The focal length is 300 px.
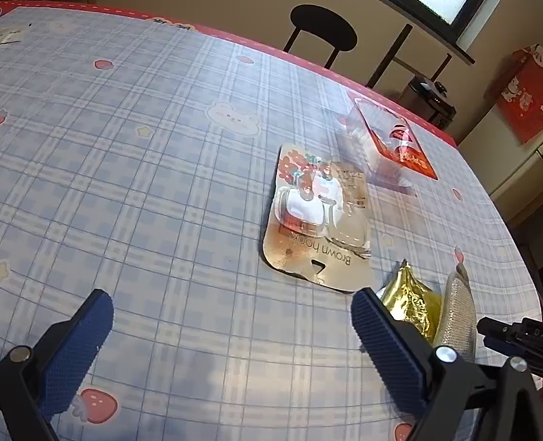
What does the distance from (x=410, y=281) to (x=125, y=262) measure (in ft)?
0.886

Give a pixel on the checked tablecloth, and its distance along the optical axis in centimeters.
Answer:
(136,171), 24.4 centimeters

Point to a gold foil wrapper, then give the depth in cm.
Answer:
(410, 304), 26.8 cm

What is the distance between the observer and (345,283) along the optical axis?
268 mm

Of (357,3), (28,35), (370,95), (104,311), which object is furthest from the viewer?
(357,3)

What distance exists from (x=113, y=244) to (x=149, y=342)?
0.078m

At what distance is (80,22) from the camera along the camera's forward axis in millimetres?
346

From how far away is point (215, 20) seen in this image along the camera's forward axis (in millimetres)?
1055

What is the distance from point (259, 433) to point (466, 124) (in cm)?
220.3

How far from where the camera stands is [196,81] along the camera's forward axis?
1.155 ft

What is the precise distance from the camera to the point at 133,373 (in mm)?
161

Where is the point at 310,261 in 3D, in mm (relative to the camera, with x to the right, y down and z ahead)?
(35, 36, 263)

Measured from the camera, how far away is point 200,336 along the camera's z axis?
195 millimetres

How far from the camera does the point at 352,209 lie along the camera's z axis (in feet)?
1.016

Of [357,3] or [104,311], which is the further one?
[357,3]

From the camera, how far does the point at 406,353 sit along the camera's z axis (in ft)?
0.244

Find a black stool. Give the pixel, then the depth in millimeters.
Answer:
[323,30], 878 millimeters

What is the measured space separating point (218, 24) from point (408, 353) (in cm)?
135.7

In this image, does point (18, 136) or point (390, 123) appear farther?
point (390, 123)

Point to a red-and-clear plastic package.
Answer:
[388,141]

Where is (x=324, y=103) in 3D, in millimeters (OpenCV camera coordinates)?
(90, -187, 452)
